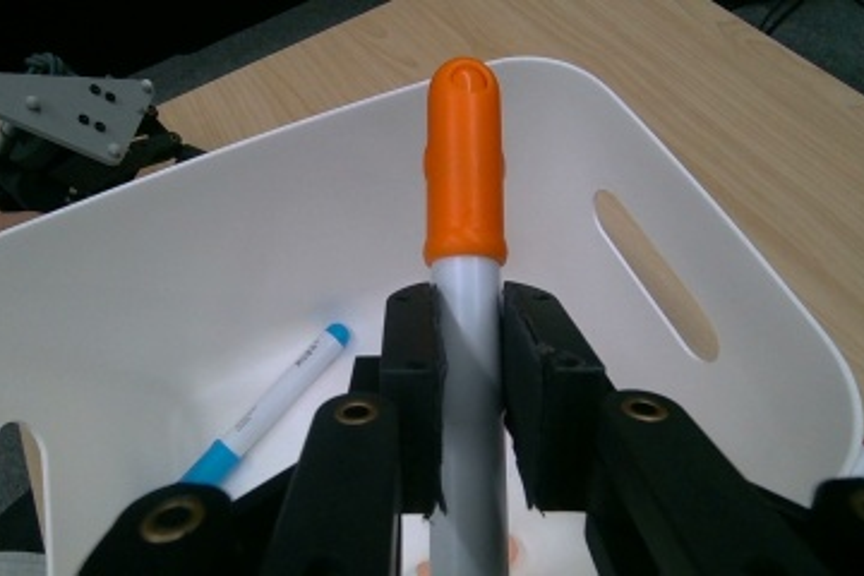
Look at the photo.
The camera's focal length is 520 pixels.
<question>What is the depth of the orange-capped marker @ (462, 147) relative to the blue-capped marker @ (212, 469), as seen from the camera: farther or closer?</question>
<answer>closer</answer>
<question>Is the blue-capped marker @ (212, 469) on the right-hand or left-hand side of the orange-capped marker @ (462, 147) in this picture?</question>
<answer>left</answer>
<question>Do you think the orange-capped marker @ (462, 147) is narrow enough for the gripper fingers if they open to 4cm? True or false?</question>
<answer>True.</answer>
